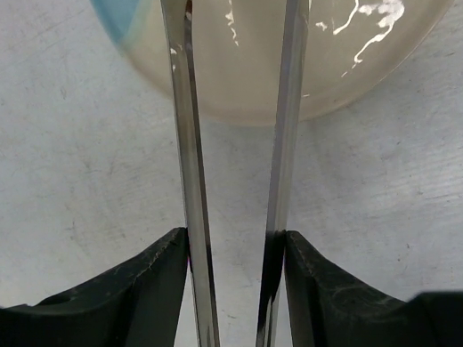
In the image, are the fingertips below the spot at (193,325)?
No.
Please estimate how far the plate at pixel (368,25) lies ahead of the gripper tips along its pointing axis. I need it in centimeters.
It's 9.3 cm.
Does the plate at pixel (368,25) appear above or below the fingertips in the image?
In the image, the plate at pixel (368,25) is above the fingertips.
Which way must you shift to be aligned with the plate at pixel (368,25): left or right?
Looks like right.
